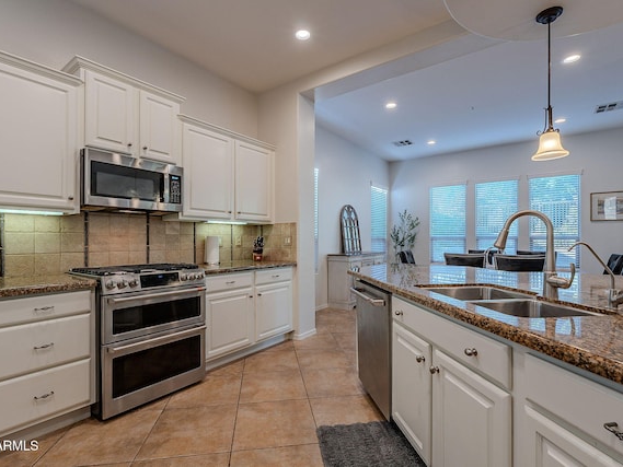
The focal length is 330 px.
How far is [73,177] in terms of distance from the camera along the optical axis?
224 cm

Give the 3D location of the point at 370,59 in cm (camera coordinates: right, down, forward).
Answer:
(57, -168, 315)

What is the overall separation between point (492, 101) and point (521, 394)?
444 cm

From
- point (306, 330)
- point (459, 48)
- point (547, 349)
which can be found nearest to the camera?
point (547, 349)

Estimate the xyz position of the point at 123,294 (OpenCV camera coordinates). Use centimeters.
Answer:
(-124, 40, 214)

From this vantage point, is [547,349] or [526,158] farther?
[526,158]

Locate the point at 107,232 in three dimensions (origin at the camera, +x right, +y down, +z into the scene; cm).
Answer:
(-170, -1, 271)

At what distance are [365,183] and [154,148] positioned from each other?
15.5ft

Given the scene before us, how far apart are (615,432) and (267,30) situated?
10.7 feet

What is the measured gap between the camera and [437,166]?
7.23m

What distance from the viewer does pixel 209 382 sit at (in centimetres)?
267

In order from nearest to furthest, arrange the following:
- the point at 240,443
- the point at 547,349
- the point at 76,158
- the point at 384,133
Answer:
the point at 547,349 < the point at 240,443 < the point at 76,158 < the point at 384,133

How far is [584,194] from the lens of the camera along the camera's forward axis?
5.75 m

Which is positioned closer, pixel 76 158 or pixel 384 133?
pixel 76 158

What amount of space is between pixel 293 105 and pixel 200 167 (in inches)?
54.0

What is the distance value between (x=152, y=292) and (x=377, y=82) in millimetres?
3000

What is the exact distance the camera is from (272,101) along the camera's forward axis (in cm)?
399

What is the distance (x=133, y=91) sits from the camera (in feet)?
8.31

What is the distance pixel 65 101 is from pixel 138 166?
1.97 feet

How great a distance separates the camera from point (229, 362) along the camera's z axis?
3.06 meters

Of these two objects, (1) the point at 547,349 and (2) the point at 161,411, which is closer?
(1) the point at 547,349

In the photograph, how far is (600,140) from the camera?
220 inches

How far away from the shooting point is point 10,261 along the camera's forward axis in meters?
2.21
